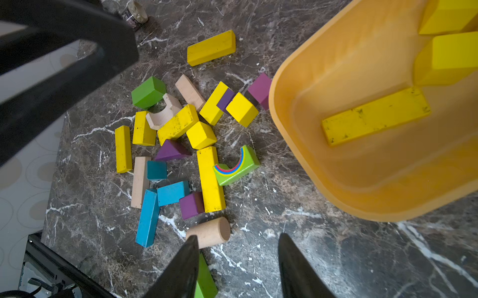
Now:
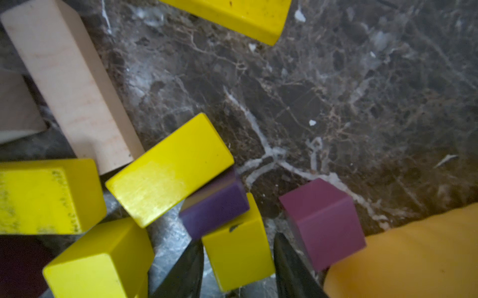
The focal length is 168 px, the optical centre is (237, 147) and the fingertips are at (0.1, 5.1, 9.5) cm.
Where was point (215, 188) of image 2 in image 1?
[225, 96]
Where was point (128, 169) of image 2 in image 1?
[203, 105]
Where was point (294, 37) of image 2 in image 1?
[241, 45]
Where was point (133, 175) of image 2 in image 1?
[205, 107]
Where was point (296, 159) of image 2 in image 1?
[256, 79]
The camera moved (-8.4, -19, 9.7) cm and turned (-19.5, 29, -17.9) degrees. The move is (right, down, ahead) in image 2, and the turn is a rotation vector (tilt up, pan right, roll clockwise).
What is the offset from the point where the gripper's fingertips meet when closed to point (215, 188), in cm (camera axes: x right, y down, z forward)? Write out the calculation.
Match in image 1: (225, 96)
Lens distortion: small
With the camera's turn undone = (225, 96) rotated by (19.5, -29, 17.9) degrees = (151, -13)
Parallax in y = -13 − 188 = -201 px
Pixels from centre = -13 − 147 = -160 px
Depth = (focal length × move down − pixels from centre × move ahead) / parallax = (168 × (-19) − (-160) × 9.7) / (-201) = (-3192 − (-1552)) / (-201) = -1640 / (-201) = 8.2 cm
Right of the camera = (x − centre x) × depth / focal length = (215 − 237) × 8.2 / 168 = -1.1 cm
Down from the camera = (y − centre y) × depth / focal length = (188 − 147) × 8.2 / 168 = 2.0 cm
From the fingertips = (right, down, depth) − fingertips = (-1.1, 2.0, 8.2) − (0.1, 5.1, 9.5) = (-1.2, -3.1, -1.3) cm
Is that point where the fingertips would close? no
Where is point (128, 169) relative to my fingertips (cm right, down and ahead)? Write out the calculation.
Match in image 1: (203, 105)
Lens distortion: small
With the camera's turn undone = (203, 105) rotated by (19.5, -29, 17.9) degrees = (111, -21)
Parallax in y = -21 − 169 = -190 px
Pixels from centre = -21 − 147 = -168 px
Depth = (focal length × move down − pixels from centre × move ahead) / parallax = (168 × (-19) − (-168) × 9.7) / (-190) = (-3192 − (-1629.6)) / (-190) = -1562.4 / (-190) = 8.2 cm
Right of the camera = (x − centre x) × depth / focal length = (128 − 237) × 8.2 / 168 = -5.3 cm
Down from the camera = (y − centre y) × depth / focal length = (169 − 147) × 8.2 / 168 = 1.1 cm
From the fingertips = (right, down, depth) − fingertips = (-5.3, 1.1, 8.2) − (0.1, 5.1, 9.5) = (-5.4, -4.0, -1.3) cm
Is that point where the fingertips would close? no
